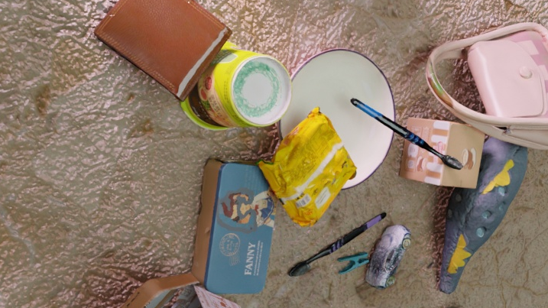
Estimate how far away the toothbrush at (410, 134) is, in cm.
97.1
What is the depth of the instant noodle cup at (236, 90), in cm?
83.1
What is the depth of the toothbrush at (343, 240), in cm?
103.6
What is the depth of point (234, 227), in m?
0.876
